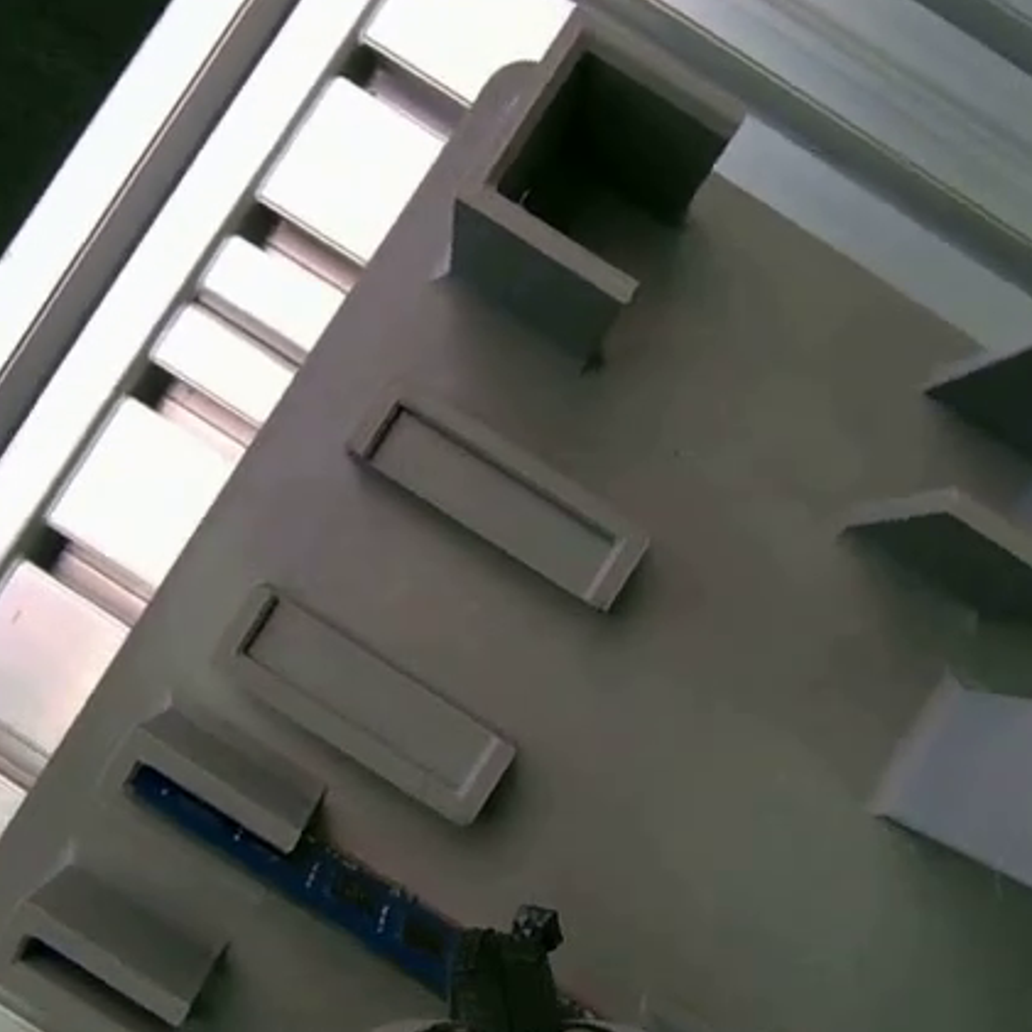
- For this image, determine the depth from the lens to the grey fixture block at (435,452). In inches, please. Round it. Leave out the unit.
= 7
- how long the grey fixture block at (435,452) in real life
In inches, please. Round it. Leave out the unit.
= 2
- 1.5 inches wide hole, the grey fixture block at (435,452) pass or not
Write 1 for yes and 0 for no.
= 1
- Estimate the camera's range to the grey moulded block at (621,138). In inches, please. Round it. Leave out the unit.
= 7
